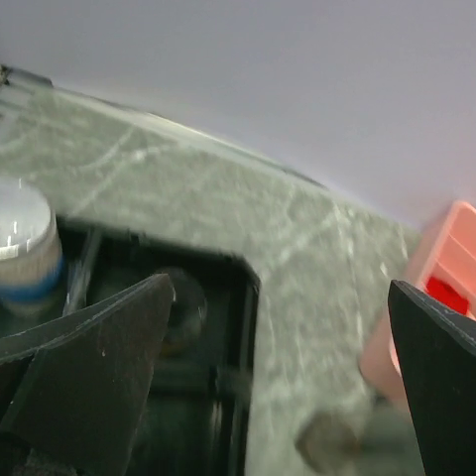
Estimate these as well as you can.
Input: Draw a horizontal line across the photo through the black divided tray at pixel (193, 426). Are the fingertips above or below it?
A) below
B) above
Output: B
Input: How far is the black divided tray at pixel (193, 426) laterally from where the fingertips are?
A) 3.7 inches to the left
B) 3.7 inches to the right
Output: A
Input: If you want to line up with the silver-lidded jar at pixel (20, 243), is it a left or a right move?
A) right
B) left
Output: B
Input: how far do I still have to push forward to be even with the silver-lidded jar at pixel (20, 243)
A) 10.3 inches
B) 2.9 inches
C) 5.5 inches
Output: B
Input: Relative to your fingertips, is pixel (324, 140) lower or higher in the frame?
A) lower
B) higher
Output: B
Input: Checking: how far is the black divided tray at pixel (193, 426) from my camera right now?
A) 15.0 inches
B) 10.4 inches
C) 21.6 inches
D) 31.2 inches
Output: A
